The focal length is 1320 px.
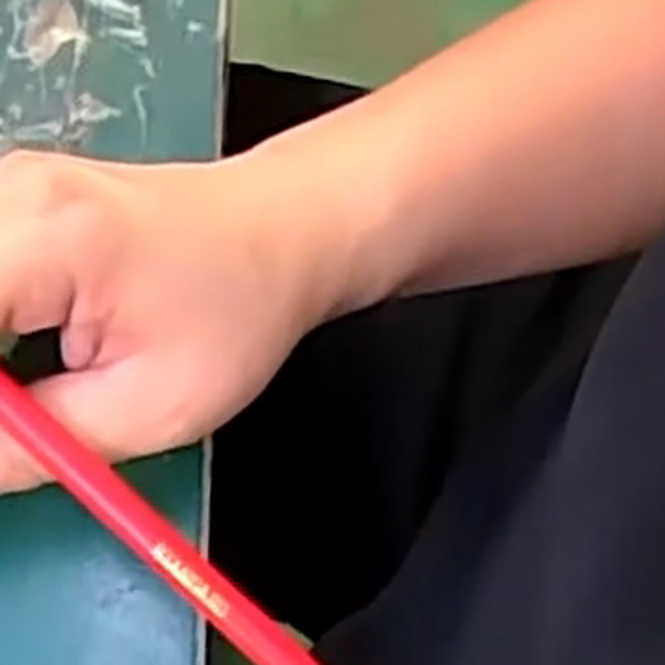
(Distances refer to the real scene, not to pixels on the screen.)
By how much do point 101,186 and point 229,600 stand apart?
0.303 ft

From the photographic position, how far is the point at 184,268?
0.287 m

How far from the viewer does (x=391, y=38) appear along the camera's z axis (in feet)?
4.002

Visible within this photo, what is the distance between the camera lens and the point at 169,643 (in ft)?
1.022

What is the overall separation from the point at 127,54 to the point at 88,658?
0.169 m

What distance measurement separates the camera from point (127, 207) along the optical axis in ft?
0.919

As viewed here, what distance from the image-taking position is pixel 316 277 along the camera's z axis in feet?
1.004

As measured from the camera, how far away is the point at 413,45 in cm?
124.4

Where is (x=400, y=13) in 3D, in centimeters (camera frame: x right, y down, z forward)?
(6.4, -29.7, 123.3)

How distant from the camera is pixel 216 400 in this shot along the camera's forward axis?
0.293m

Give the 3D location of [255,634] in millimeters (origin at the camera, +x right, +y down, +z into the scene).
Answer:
(-17, 66, 285)

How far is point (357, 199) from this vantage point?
31.3cm

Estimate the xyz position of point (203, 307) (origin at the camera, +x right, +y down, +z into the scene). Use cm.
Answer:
(-2.8, -0.5, 28.9)

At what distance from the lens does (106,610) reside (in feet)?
1.039

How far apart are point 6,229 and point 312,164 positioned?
0.086 meters
